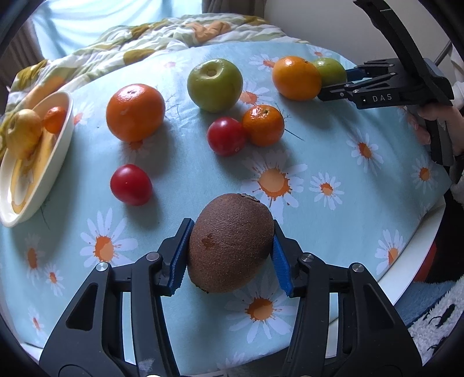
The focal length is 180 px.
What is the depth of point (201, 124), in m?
0.165
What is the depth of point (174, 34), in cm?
50.5
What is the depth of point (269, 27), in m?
0.657
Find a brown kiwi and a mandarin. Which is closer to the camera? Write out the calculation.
Brown kiwi: pixel (232, 233), depth ≈ 9.0 cm
Mandarin: pixel (263, 122), depth ≈ 13.4 cm
Comparison: 9.0 < 13.4
Answer: brown kiwi
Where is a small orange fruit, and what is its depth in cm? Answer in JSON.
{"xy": [297, 79], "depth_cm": 15.6}
